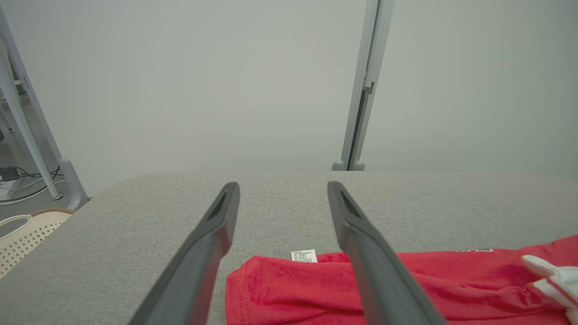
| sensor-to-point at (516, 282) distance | 21 cm |
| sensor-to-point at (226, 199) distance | 9 cm |
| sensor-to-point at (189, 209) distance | 33 cm |
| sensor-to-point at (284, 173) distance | 45 cm |
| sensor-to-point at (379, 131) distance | 75 cm |
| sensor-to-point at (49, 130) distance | 68 cm |
